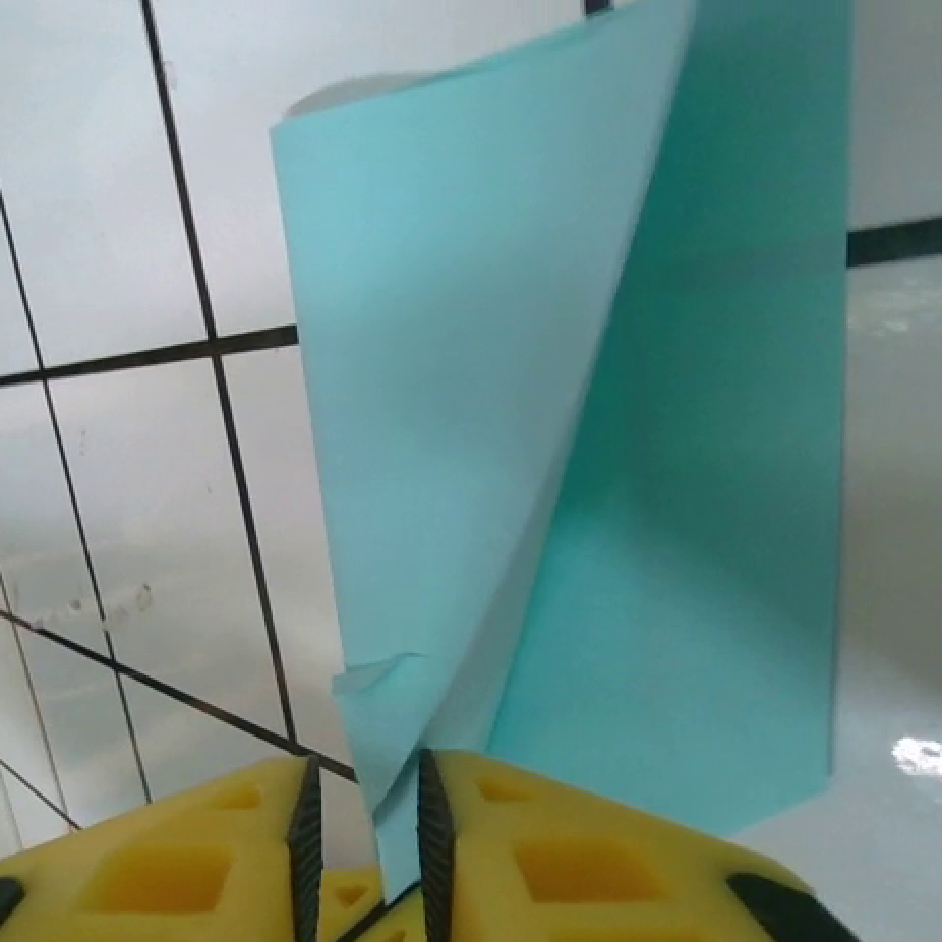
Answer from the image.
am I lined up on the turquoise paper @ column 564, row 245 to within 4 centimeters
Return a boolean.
False
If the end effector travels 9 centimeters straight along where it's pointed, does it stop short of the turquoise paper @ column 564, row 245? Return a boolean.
False
